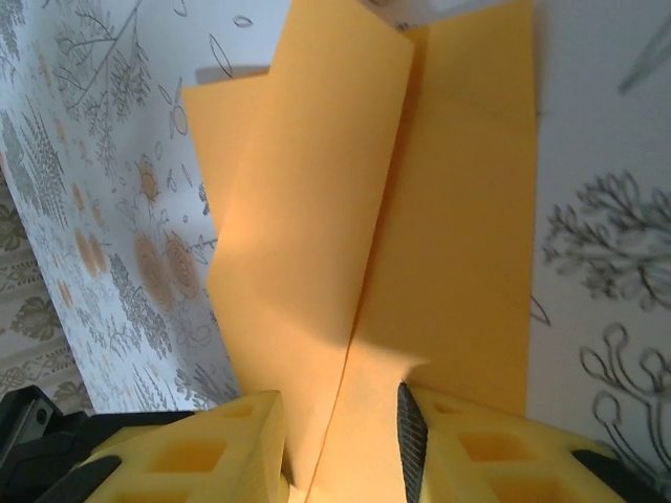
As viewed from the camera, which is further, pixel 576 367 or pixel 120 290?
pixel 120 290

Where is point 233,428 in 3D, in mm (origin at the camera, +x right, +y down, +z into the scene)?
(-19, 31, 72)

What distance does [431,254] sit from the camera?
0.252ft

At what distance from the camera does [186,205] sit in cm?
15.0

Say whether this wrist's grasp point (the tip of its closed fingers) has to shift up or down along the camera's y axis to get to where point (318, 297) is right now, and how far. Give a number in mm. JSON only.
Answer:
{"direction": "up", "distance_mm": 24}

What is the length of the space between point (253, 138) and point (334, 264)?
0.037 metres

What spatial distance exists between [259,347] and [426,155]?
85mm

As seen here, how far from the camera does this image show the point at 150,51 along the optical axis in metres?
0.134

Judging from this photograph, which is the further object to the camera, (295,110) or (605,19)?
(295,110)

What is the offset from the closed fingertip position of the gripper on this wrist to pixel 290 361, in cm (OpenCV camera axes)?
(-1.5, -0.3, 2.7)

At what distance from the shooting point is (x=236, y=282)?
0.126m

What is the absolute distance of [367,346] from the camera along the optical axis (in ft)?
0.321

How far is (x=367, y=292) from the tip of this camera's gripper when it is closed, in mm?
27

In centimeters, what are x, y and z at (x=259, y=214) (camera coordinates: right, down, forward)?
(-2.1, -1.0, 10.7)

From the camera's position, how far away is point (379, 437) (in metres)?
0.105

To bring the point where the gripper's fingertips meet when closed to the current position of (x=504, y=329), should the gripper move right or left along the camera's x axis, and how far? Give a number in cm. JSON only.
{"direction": "right", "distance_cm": 2.7}

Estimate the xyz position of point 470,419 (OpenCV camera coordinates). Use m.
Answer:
(0.024, 0.031, 0.074)

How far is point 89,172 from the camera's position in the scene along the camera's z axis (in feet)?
0.762

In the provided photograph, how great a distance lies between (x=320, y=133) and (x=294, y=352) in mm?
63

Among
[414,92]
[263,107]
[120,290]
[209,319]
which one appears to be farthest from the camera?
[120,290]

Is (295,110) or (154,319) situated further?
(154,319)

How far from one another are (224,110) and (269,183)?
0.028 meters

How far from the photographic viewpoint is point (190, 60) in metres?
0.118

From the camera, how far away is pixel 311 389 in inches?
4.64

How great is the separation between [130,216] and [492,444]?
192 mm

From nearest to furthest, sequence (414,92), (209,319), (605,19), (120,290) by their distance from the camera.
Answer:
1. (605,19)
2. (414,92)
3. (209,319)
4. (120,290)
